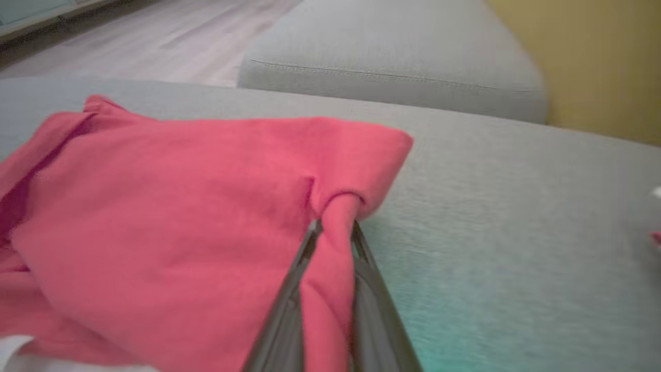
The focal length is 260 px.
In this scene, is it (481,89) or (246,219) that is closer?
(246,219)

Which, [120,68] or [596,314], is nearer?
[596,314]

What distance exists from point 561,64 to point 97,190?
655 mm

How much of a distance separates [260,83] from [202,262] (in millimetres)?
422

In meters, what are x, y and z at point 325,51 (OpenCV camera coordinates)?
(-0.009, -0.265, 0.433)

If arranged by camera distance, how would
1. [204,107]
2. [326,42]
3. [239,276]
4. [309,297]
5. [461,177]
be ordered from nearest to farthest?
1. [309,297]
2. [239,276]
3. [461,177]
4. [204,107]
5. [326,42]

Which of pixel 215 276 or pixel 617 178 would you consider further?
pixel 617 178

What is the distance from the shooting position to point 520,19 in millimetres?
596

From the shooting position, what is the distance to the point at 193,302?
0.10 meters

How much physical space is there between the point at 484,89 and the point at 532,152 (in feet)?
0.78

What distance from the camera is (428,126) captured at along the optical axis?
232mm

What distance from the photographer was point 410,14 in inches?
21.28

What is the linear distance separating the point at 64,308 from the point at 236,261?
0.07 meters

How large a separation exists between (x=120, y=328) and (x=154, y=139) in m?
0.09

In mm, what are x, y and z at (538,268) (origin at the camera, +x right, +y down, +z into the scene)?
(111, 33, 133)

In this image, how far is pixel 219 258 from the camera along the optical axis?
0.346ft

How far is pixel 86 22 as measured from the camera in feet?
5.78

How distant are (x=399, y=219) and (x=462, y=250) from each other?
3.8cm

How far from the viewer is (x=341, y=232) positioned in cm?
8.6

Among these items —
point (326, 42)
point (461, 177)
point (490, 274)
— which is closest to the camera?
point (490, 274)

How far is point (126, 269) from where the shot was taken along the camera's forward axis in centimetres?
10.1

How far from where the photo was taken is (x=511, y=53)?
0.46 m

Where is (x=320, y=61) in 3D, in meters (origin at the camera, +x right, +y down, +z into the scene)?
(-0.018, -0.245, 0.425)
